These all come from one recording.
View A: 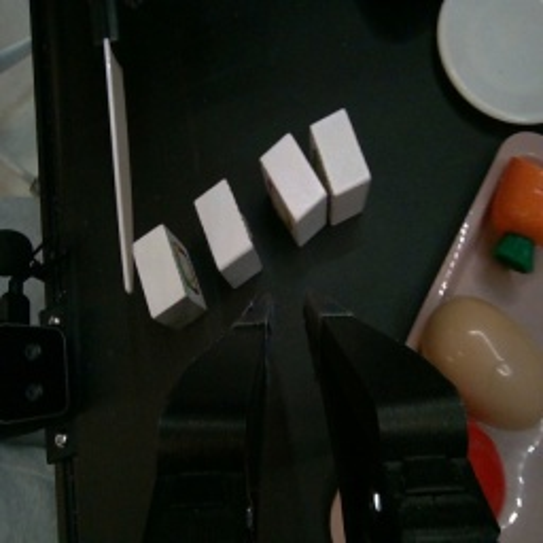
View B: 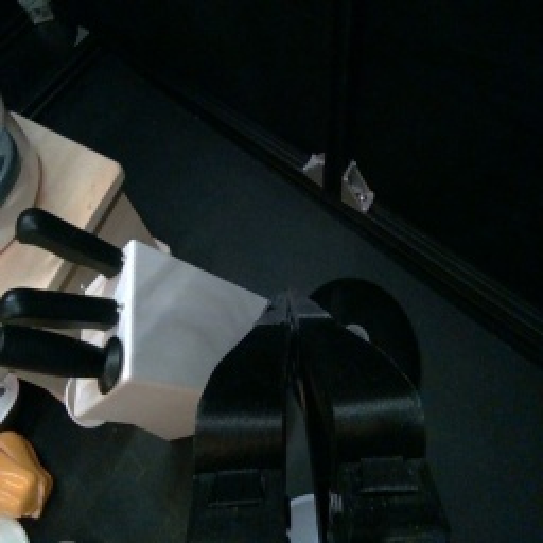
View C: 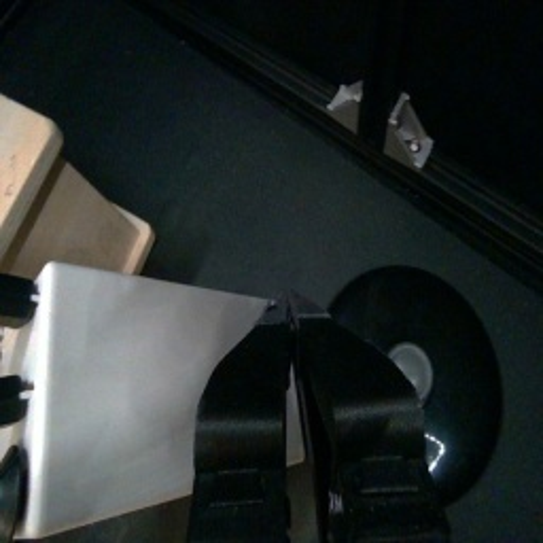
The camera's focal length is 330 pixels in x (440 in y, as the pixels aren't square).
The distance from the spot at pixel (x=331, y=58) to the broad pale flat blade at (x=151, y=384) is 20.4 centimetres.
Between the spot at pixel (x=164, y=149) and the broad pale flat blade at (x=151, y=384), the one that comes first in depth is the broad pale flat blade at (x=151, y=384).
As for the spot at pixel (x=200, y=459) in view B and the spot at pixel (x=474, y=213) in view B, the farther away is the spot at pixel (x=474, y=213) in view B.
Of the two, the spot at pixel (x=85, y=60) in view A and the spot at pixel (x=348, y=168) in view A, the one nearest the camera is the spot at pixel (x=348, y=168) in view A.
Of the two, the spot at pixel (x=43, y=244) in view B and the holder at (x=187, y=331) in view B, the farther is the holder at (x=187, y=331) in view B.
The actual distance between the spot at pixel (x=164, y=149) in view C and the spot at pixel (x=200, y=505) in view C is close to 27.2 centimetres.
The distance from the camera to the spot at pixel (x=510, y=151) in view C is 19.2 centimetres.
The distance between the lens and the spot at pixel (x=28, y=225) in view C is 18.1 centimetres.
